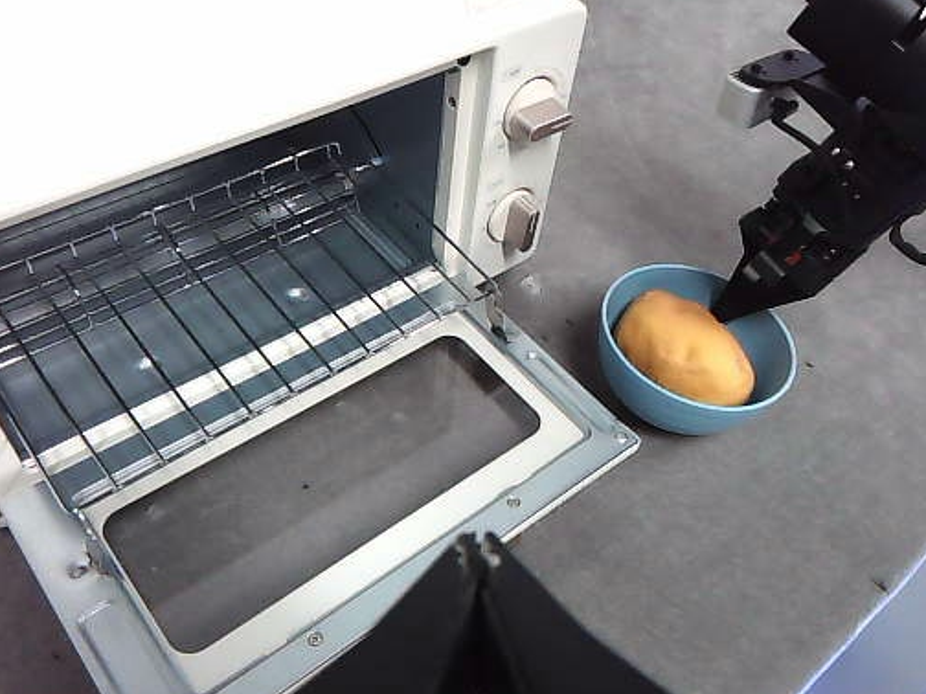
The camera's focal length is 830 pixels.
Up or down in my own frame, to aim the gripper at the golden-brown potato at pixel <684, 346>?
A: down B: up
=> A
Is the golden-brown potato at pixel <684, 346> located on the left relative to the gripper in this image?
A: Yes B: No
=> B
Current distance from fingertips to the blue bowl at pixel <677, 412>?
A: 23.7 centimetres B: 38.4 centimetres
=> B
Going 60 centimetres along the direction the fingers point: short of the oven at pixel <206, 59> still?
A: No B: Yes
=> A
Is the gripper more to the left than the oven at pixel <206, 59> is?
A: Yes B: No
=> B
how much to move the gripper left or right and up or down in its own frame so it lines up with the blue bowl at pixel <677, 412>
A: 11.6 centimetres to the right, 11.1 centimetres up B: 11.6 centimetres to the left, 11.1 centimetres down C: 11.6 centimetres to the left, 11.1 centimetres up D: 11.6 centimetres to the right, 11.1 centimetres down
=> D
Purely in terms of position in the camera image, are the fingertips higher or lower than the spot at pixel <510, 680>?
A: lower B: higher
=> B
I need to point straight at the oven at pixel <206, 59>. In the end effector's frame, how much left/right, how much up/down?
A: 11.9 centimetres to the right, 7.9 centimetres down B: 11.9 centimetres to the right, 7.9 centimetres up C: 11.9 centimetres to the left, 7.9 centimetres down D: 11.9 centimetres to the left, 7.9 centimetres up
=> D
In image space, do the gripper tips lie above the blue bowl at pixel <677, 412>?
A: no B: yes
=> A
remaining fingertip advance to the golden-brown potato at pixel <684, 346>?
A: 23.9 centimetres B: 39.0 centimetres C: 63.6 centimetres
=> B
